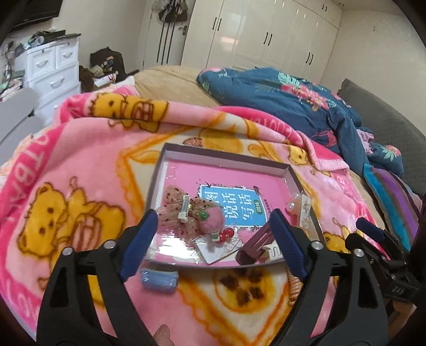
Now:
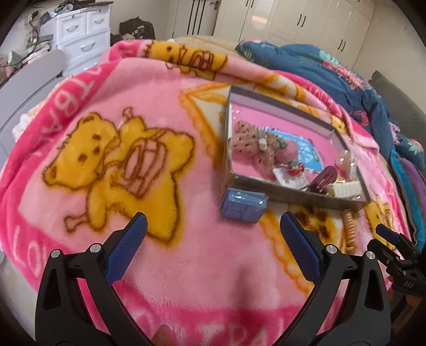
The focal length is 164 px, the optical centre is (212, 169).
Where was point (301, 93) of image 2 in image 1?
[253, 129]
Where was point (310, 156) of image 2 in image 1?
[251, 210]
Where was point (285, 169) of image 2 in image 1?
[209, 239]
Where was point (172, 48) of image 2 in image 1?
[114, 101]
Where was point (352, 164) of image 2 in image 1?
[303, 210]
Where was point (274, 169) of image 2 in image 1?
[197, 240]
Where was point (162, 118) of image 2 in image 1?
[98, 190]
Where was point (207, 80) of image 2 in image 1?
[149, 133]
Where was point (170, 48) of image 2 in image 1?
[112, 102]
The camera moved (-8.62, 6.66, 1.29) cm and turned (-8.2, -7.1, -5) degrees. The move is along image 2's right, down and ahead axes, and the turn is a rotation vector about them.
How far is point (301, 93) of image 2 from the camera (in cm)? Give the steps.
In image 1: (253, 129)
Lens distortion: too large to triangulate
Depth by eye ≈ 41.7 cm
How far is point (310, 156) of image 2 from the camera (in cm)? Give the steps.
In image 1: (251, 210)
Lens distortion: too large to triangulate
Depth by eye ≈ 27.5 cm
